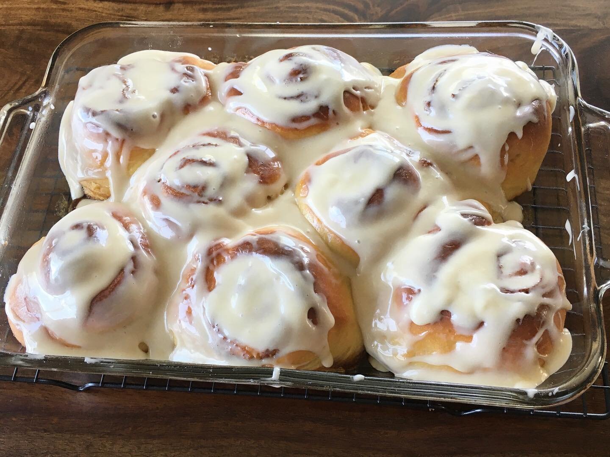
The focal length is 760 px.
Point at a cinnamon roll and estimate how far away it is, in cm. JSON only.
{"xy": [471, 301], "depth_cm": 42.0}
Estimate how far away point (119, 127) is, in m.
0.486
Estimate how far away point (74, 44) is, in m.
0.562
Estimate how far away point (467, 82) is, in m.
0.473
